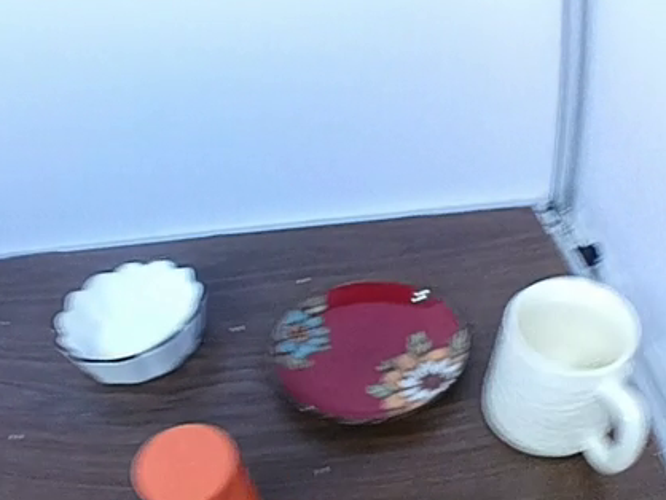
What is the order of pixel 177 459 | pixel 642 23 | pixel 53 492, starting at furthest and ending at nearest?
pixel 642 23 → pixel 53 492 → pixel 177 459

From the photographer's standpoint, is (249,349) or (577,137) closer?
(249,349)

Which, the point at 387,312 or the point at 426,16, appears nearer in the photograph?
the point at 387,312

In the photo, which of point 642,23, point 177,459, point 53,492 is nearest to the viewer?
point 177,459

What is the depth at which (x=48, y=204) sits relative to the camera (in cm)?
62.2

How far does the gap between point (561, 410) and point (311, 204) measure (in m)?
0.394

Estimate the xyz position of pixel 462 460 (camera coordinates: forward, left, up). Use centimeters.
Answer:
(35.0, -9.2, -14.6)

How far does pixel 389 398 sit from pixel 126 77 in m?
0.427

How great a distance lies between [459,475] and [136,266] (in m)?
0.353

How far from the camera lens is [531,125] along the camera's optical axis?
58.0 cm

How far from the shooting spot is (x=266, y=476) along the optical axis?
35.5cm

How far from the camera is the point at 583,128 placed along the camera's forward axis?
1.835 ft

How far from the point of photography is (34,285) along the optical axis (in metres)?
0.574

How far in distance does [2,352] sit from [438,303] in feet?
1.428

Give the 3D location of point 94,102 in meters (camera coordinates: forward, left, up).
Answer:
(0.554, 0.267, 0.167)

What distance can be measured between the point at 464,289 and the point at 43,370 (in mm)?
408

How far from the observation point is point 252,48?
53.0 cm

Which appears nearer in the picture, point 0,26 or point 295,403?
point 295,403

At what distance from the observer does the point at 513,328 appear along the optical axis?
0.335 meters

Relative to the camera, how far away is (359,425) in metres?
0.385

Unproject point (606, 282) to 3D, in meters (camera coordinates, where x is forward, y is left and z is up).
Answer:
(0.535, -0.296, -0.035)

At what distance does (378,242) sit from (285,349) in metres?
0.185

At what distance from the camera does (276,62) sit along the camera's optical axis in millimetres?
539
